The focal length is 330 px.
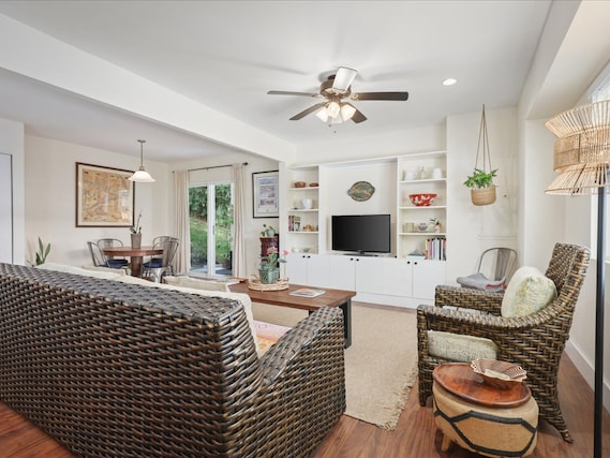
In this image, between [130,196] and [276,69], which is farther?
[130,196]

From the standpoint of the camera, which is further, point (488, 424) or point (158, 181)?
point (158, 181)

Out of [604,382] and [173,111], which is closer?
[604,382]

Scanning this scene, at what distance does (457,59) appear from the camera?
2.86 metres

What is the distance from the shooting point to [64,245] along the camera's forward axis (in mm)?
5408

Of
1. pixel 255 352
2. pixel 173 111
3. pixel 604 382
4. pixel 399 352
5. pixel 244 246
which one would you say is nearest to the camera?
pixel 255 352

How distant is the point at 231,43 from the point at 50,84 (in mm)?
1401

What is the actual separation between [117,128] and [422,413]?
4933mm

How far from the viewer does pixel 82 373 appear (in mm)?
1338

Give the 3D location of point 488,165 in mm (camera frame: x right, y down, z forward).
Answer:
(2276, -786, 4122)

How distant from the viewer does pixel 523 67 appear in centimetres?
298

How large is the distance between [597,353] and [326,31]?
2.51 m

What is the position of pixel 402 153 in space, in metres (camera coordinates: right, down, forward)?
(1.44, -1.11, 4.86)

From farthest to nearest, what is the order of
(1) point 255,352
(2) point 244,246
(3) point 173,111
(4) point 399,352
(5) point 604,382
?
1. (2) point 244,246
2. (3) point 173,111
3. (4) point 399,352
4. (5) point 604,382
5. (1) point 255,352

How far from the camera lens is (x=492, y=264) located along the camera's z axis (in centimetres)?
414

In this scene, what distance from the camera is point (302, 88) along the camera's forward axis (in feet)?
11.1

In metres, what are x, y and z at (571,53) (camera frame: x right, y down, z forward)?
(1.61, -1.06, 2.01)

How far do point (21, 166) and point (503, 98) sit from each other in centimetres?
616

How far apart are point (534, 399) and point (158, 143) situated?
5.71m

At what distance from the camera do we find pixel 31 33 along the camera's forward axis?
91.4 inches

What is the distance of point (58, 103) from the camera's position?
3.63 metres

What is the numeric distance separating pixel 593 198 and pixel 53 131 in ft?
20.9

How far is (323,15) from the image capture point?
2.25 meters
